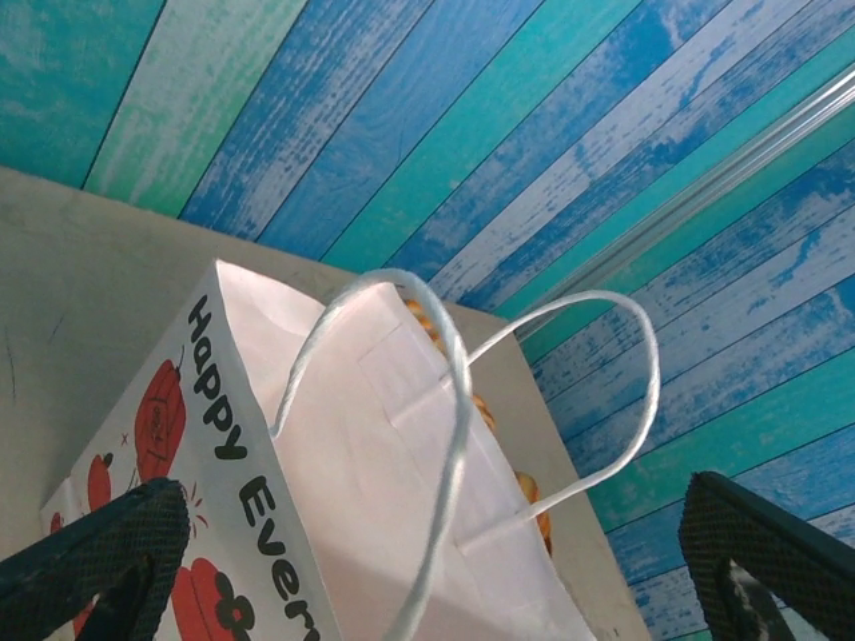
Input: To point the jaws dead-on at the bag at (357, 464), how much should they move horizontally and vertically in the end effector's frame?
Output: left by 4.3 cm and down by 13.7 cm
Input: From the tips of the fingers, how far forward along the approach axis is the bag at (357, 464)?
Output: 16.0 cm
